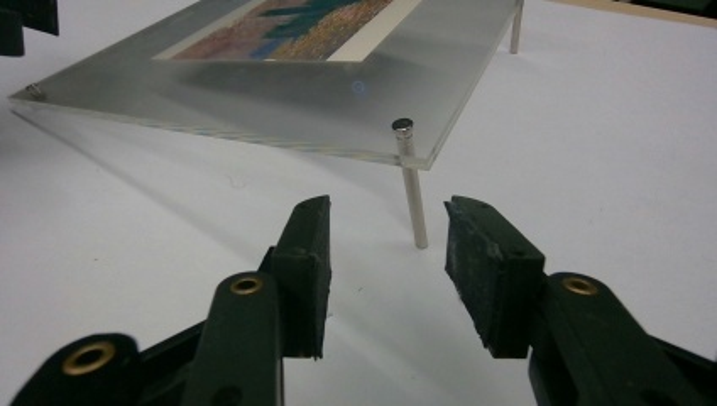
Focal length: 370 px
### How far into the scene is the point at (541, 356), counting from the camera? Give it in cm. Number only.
6.7

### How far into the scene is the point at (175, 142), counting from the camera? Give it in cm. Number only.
24.0

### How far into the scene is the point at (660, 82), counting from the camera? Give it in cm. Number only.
26.2

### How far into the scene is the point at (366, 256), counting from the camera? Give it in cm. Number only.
17.4

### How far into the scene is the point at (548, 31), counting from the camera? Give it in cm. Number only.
32.2

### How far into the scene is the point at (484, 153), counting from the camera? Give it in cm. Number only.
22.0

